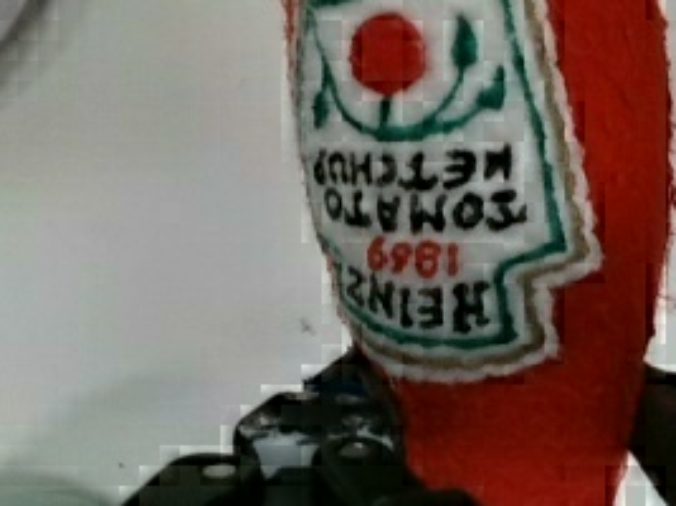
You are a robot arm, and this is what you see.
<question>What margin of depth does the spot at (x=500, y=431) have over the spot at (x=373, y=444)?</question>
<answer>2.3cm.</answer>
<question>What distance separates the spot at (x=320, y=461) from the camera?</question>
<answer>10.9cm.</answer>
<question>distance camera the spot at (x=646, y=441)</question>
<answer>15.3cm.</answer>
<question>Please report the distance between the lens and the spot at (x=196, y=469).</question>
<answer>10.6cm.</answer>
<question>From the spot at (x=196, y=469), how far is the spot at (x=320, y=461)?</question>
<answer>1.7cm.</answer>
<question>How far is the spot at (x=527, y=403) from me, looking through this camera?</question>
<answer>13.4cm.</answer>
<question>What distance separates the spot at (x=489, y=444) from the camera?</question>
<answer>13.7cm.</answer>
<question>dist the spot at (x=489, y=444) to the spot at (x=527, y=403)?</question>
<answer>1.0cm.</answer>
